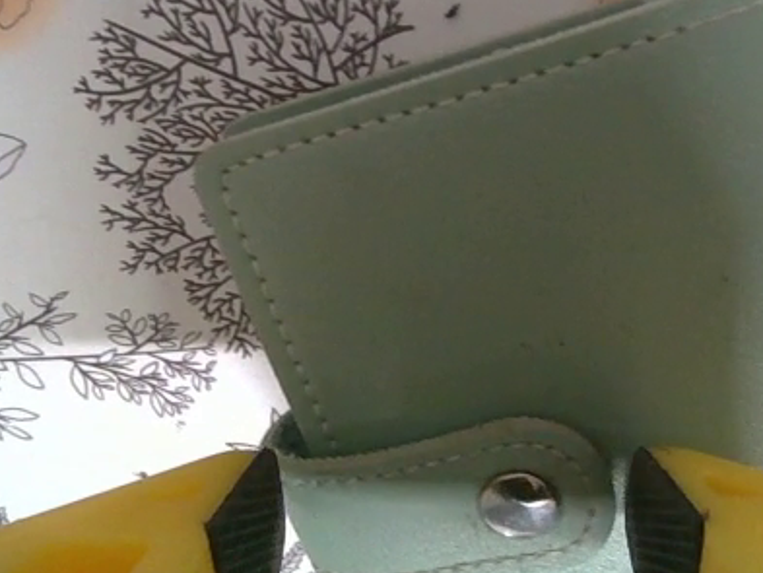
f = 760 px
What's the distance to the metal snap at (519,500) from the camera position? Tell me briefly.
Answer: Close to 3.6 inches.
Which horizontal and vertical shift centers the end effector on the metal snap at (519,500)? Tell me briefly.
Answer: You'd go 0.3 inches to the right and 0.0 inches down.
